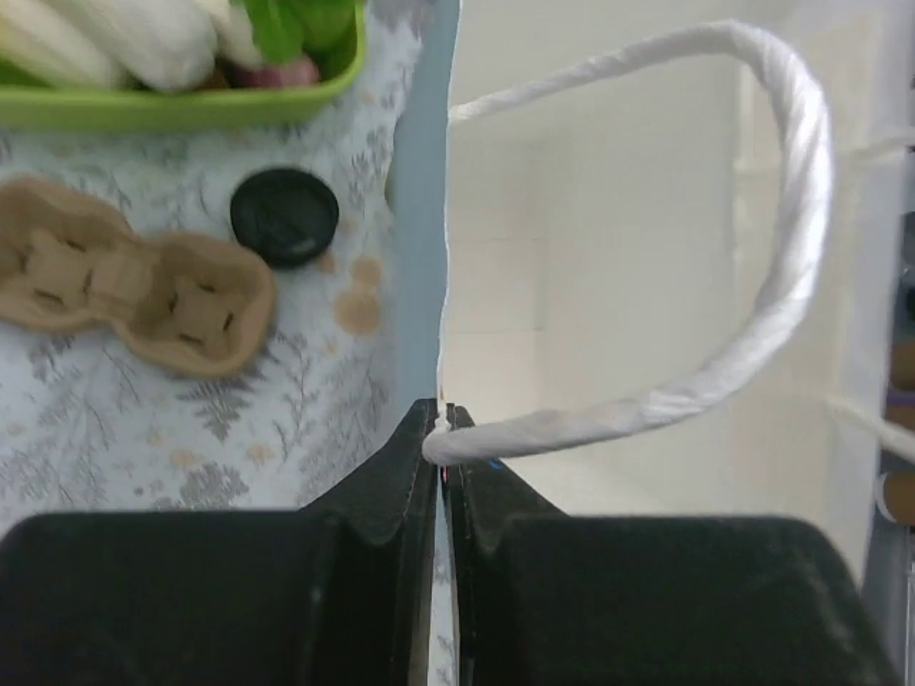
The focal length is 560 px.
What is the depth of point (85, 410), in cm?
43.6
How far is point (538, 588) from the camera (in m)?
0.030
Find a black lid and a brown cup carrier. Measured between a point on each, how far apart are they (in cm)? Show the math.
Black lid: at (283, 210), depth: about 50.2 cm
Brown cup carrier: at (189, 300), depth: about 45.9 cm
Offset in the image plane: about 10.7 cm
Depth offset = 50.2 - 45.9 = 4.3 cm
Total distance = sqrt(offset in the image plane^2 + depth offset^2) = sqrt(10.7^2 + 4.3^2) = 11.5 cm
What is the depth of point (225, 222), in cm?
50.5
